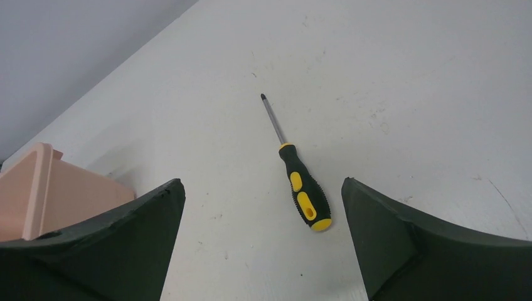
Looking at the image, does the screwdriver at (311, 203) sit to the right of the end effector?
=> yes
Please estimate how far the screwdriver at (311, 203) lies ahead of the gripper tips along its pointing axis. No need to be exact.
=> ~2 inches
